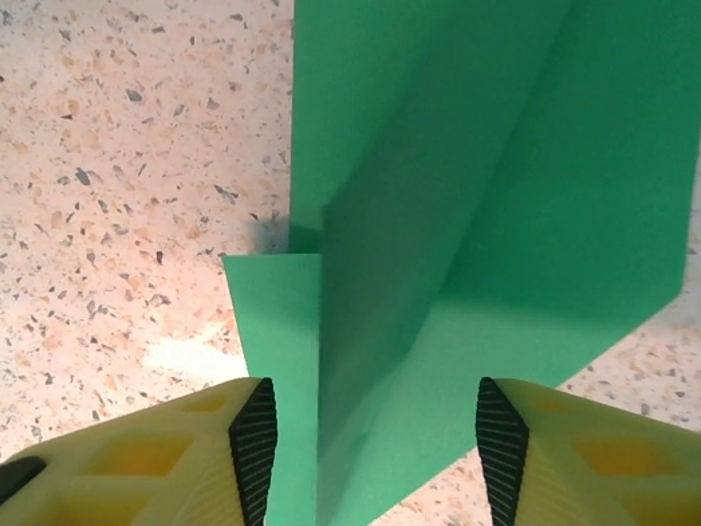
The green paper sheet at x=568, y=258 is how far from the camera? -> Estimated at 12.4 centimeters.
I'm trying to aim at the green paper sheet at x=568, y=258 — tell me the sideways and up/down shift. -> About 4.6 centimeters right and 0.7 centimeters up.
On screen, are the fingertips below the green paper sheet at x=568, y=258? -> Yes.
